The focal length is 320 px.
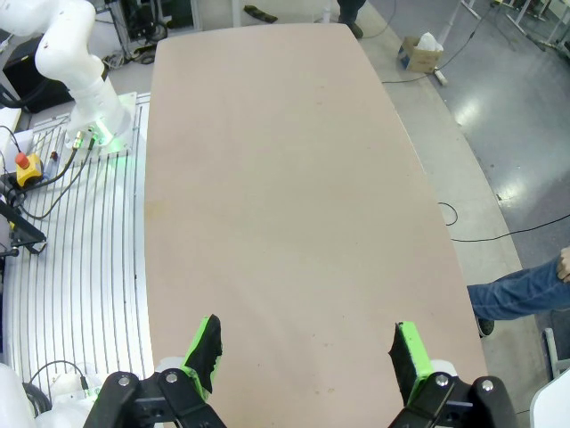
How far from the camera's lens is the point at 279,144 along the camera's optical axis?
0.666 m

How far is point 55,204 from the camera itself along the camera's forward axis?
0.726 metres

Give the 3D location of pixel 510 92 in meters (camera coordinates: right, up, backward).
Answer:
(2.087, 1.241, -2.250)

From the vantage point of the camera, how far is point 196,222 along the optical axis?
586mm

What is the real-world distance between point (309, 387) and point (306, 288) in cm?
17.1

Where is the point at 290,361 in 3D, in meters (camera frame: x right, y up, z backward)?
(0.008, -0.224, -0.495)

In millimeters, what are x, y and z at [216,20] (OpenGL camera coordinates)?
(-607, 1810, -2350)

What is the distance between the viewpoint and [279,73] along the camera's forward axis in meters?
0.760

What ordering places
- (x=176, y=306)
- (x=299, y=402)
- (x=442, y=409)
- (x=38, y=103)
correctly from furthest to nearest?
(x=38, y=103), (x=176, y=306), (x=299, y=402), (x=442, y=409)

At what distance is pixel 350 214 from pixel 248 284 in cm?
23.6

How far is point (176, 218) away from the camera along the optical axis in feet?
1.925

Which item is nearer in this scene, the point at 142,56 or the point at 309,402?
the point at 309,402

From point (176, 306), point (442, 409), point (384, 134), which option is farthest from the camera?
point (384, 134)

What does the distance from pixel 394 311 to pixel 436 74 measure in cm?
235.6

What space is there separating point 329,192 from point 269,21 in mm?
2418

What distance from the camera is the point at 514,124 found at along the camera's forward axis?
2.058m

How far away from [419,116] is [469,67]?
1.098 meters

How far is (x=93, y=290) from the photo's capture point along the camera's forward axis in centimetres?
65.4

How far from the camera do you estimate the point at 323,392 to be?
0.475 meters

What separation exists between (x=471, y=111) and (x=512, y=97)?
71.5 cm

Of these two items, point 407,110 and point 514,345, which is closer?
point 514,345

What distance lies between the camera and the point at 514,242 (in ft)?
5.305

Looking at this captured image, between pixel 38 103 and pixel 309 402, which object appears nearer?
pixel 309 402
